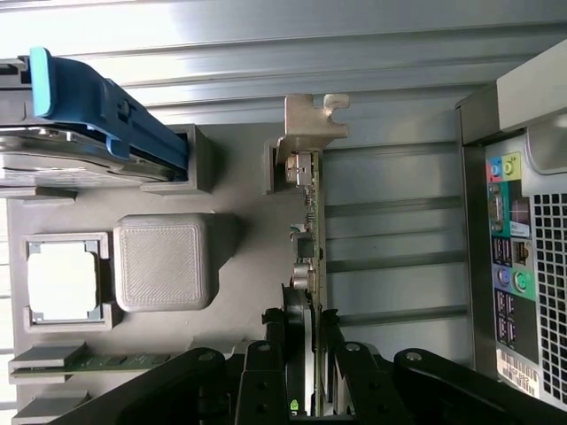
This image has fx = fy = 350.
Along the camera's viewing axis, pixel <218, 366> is 3.9 inches out.
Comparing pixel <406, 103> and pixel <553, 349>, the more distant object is pixel <406, 103>.
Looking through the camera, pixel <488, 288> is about 9.2 inches away.
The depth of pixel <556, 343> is 7.2 inches.
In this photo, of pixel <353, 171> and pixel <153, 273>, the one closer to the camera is pixel <153, 273>.
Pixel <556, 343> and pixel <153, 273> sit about 8.2 inches from each other.
